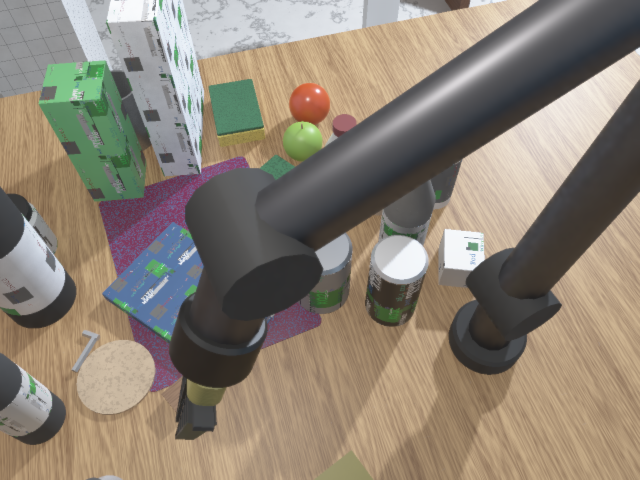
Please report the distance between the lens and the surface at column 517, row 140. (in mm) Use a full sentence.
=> The surface at column 517, row 140 has a depth from the camera of 898 mm.
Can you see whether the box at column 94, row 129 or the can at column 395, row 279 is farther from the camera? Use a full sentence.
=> Given the box at column 94, row 129 and the can at column 395, row 279, the farther one from the lens is the box.
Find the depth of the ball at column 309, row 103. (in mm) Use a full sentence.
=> Along the camera's viewing axis, the ball at column 309, row 103 is 867 mm out.
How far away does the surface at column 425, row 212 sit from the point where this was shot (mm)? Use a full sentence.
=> The distance between the lens and the surface at column 425, row 212 is 649 mm.
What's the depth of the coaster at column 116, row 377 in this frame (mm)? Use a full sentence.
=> The camera sees the coaster at column 116, row 377 at a depth of 682 mm.
